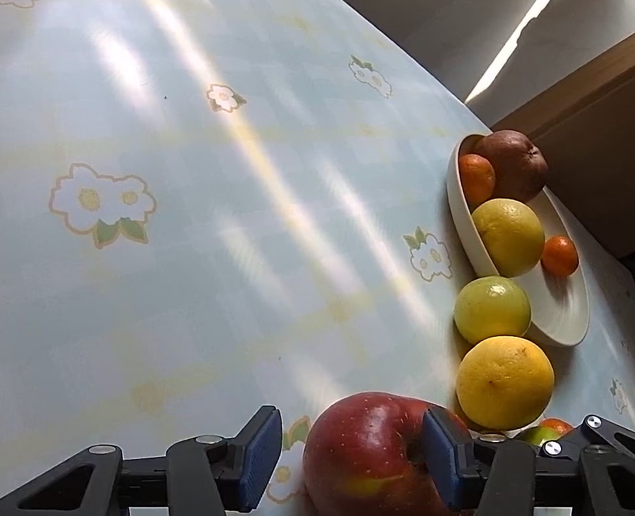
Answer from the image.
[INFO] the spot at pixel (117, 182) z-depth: 0.19 meters
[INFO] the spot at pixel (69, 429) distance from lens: 0.14 meters
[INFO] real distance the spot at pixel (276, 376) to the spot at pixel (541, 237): 0.21 meters
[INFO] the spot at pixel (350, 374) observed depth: 0.23 meters
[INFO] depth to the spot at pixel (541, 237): 0.31 meters
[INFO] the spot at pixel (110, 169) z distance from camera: 0.19 meters
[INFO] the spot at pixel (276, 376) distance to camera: 0.20 meters
